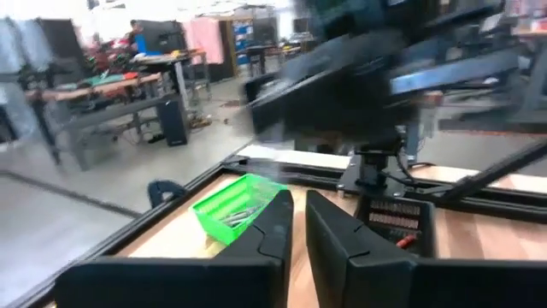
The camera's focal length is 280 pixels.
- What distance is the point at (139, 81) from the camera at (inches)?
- around 136.3in
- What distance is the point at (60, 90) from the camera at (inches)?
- around 116.6in
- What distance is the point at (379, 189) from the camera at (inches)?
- around 21.3in
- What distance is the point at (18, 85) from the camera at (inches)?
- around 135.7in
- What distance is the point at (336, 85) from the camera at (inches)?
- around 6.1in
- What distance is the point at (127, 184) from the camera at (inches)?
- around 105.9in
